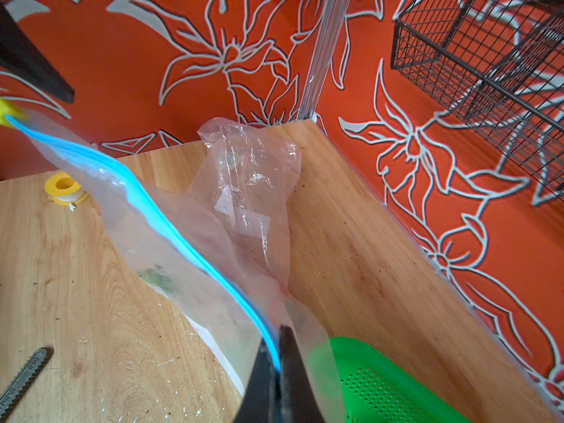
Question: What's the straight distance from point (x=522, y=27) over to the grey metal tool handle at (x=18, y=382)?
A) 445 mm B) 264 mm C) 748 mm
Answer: C

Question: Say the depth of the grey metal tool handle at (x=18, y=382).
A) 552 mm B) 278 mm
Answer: B

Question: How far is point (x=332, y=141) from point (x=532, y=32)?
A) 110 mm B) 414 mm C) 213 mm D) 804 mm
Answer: B

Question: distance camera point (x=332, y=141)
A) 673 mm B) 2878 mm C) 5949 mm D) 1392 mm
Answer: A

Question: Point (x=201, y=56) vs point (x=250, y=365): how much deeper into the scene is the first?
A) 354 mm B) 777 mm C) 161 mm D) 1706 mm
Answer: A

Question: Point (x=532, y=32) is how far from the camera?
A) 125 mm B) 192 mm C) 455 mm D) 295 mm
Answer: D

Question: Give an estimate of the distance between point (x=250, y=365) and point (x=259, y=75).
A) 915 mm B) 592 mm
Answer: B

